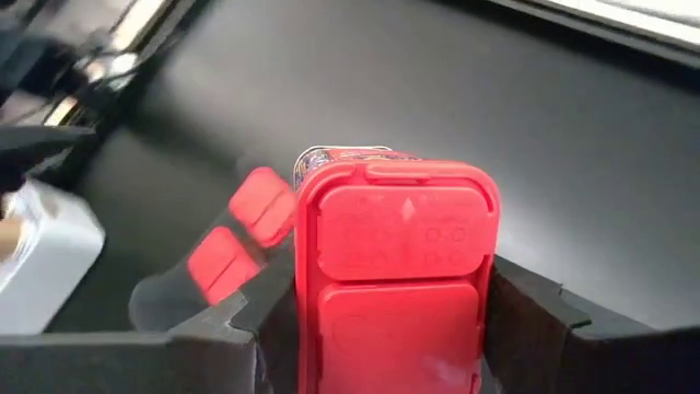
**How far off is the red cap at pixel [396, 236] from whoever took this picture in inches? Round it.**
3 in.

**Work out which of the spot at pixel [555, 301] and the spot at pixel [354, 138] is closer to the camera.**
The spot at pixel [555, 301].

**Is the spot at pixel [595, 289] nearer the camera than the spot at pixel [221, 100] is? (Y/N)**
Y.

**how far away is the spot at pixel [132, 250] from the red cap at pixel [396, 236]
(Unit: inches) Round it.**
20 in.

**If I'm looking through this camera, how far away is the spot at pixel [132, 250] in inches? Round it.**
19 in.

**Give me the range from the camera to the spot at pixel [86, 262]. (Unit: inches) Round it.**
19 in.

